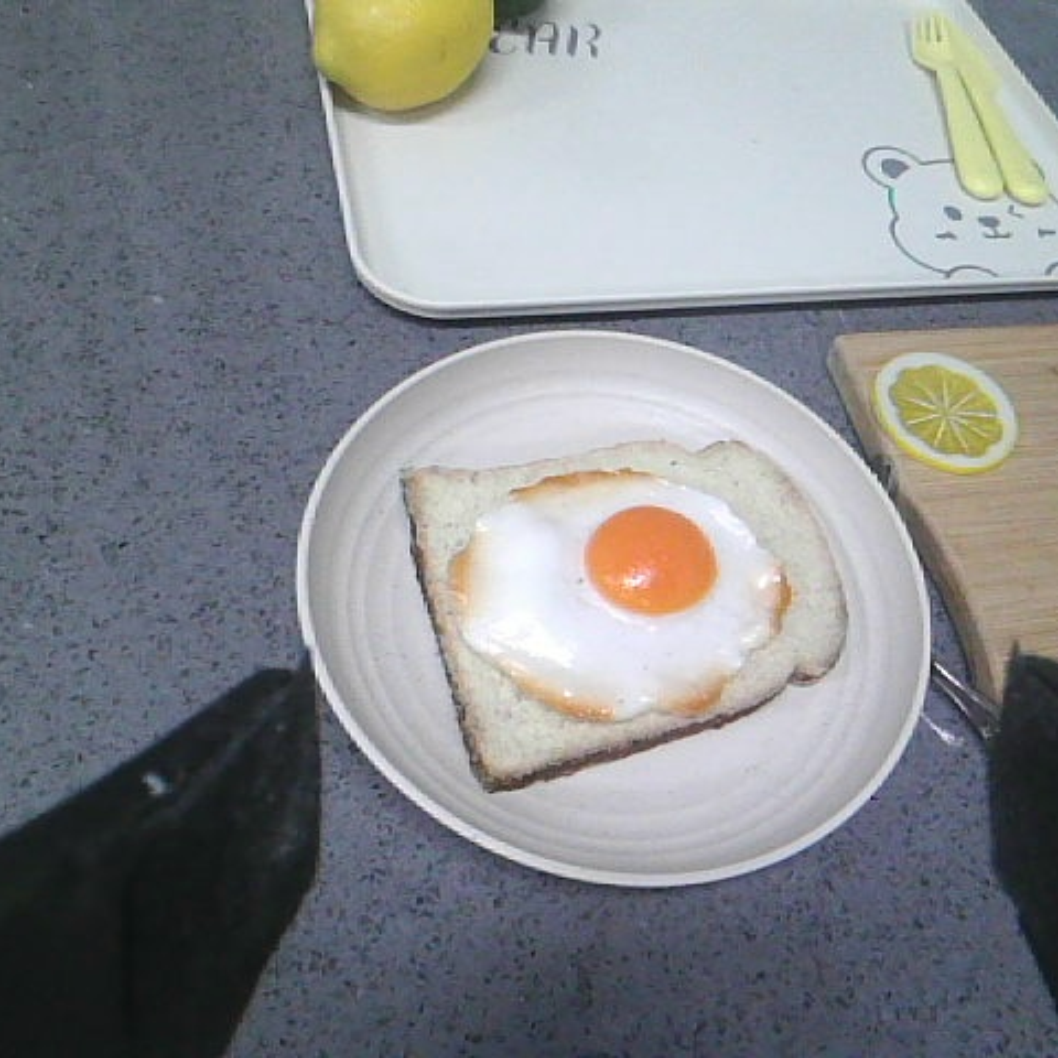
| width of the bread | 13.6 cm. |
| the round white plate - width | 19.6 cm. |
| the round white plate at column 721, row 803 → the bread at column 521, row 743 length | 6.4 cm. |
